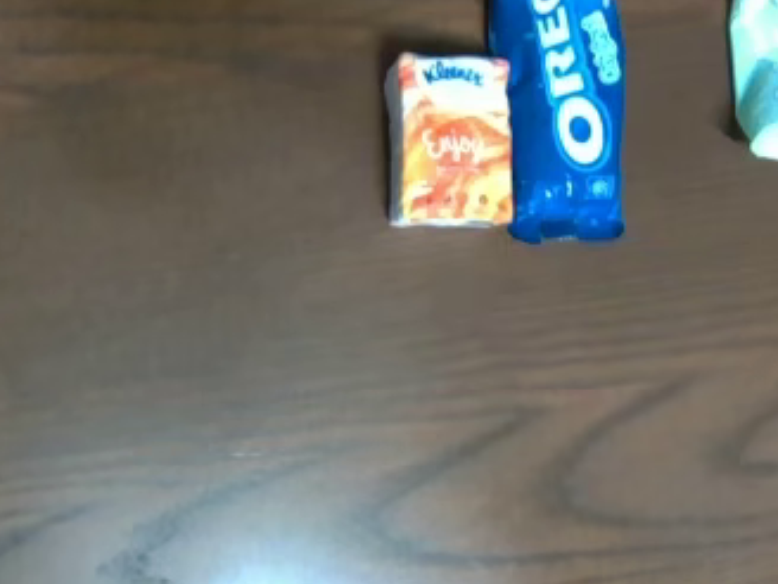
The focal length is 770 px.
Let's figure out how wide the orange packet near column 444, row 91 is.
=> 5.5 centimetres
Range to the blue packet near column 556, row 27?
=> 33.9 centimetres
